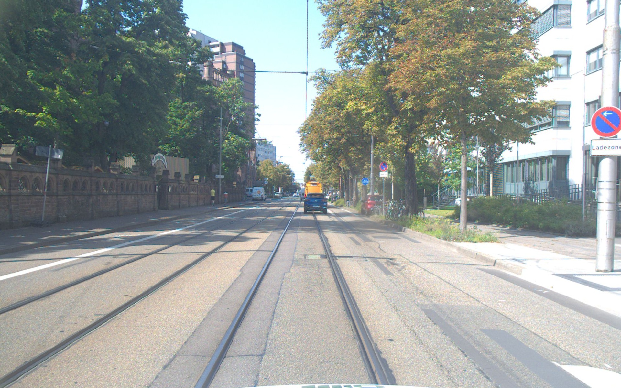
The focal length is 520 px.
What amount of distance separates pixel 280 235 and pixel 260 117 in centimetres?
5218

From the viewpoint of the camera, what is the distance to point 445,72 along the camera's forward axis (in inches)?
657

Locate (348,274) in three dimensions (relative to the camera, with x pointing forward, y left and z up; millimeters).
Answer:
(10118, -646, -1552)

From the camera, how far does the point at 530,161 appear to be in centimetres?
3772

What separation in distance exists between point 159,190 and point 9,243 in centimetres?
2443

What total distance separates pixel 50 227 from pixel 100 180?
6292 millimetres

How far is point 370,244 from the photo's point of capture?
16209 millimetres

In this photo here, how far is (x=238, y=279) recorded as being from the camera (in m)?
9.36

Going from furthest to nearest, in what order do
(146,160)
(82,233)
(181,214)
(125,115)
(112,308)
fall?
(146,160)
(181,214)
(125,115)
(82,233)
(112,308)

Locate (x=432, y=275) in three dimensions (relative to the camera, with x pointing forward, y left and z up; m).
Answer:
(10.46, -2.35, -1.62)

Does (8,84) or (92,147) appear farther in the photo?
(92,147)

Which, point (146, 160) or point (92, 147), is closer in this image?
point (92, 147)

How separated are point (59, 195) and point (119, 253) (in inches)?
410

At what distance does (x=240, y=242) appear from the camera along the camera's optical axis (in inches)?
645

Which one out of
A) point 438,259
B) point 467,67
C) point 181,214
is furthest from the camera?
point 181,214

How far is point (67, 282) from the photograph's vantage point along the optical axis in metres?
8.97

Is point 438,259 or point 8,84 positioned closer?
point 438,259

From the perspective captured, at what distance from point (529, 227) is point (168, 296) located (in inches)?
747

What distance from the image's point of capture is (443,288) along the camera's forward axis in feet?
28.8

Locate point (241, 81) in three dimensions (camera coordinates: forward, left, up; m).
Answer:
(67.93, 9.62, 13.54)

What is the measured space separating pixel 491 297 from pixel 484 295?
28cm

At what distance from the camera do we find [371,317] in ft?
21.6

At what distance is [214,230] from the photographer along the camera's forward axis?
21.9m
